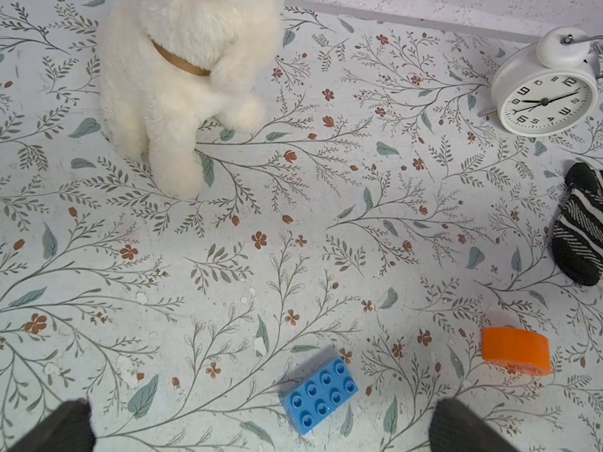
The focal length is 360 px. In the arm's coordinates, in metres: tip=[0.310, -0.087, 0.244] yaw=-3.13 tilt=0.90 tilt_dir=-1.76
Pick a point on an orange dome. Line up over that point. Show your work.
Orange dome: pixel (514, 350)
Going straight down, the gripper lands at: (206, 392)
Error right in the picture ≈ 0.307 m
Error up in the picture ≈ 0.033 m
Picture right, in the arm's axes = (cos(yaw), sin(yaw)) = (cos(-3.13), sin(-3.13)) = (-1.000, -0.012)
Picture up, in the arm's axes = (-sin(yaw), cos(yaw)) = (0.012, -1.000)
Move = error right × picture right + error up × picture up = 0.307 × (-1.000, -0.012) + 0.033 × (0.012, -1.000) = (-0.307, -0.037) m
Goal = tip + move = (0.310, -0.087) + (-0.307, -0.037) = (0.003, -0.124) m
Length of the move = √((-0.307)² + (-0.037)²) = 0.309 m
Already lined up (within 0.02 m)? 0.309 ≥ 0.02, so no
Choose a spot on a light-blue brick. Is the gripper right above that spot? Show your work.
Light-blue brick: pixel (320, 394)
Going straight down, the gripper lands at: (206, 392)
Error right in the picture ≈ 0.098 m
Error up in the picture ≈ -0.002 m
Picture right, in the arm's axes = (cos(yaw), sin(yaw)) = (cos(-3.13), sin(-3.13)) = (-1.000, -0.012)
Picture up, in the arm's axes = (-sin(yaw), cos(yaw)) = (0.012, -1.000)
Move = error right × picture right + error up × picture up = 0.098 × (-1.000, -0.012) + (-0.002) × (0.012, -1.000) = (-0.098, 0.001) m
Goal = tip + move = (0.310, -0.087) + (-0.098, 0.001) = (0.212, -0.086) m
Length of the move = √((-0.098)² + 0.001²) = 0.098 m
Lined up (within 0.02 m)? 0.098 ≥ 0.02, so no
